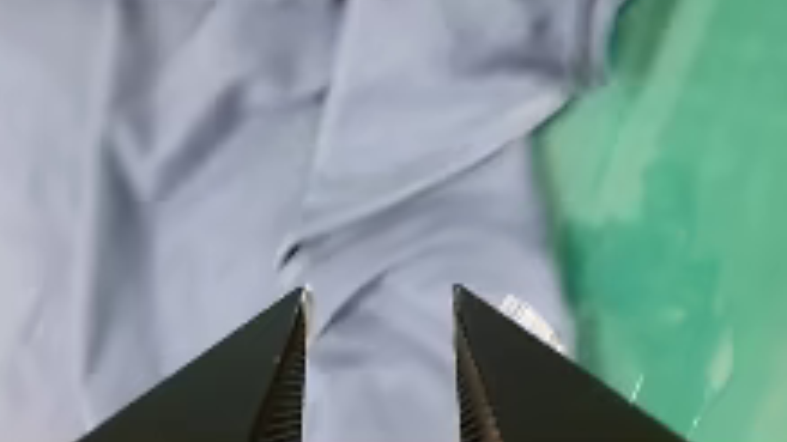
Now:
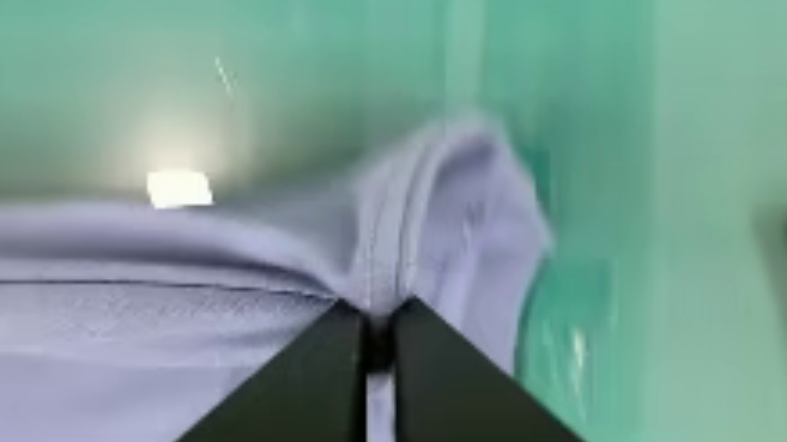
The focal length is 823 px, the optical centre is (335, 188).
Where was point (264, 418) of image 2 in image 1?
on the gripper
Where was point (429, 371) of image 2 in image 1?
on the gripper
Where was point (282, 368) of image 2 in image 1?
on the gripper
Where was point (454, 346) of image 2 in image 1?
on the gripper
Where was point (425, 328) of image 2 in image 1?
on the gripper
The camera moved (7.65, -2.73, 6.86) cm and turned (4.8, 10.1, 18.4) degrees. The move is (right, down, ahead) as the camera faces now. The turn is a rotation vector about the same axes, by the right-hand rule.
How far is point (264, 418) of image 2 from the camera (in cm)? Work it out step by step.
Same point in image 1: it moves with the camera, so can't triangulate
Depth by eye ≈ 11.0 cm
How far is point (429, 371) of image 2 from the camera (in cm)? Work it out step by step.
Same point in image 1: it moves with the camera, so can't triangulate
Depth by eye ≈ 12.7 cm
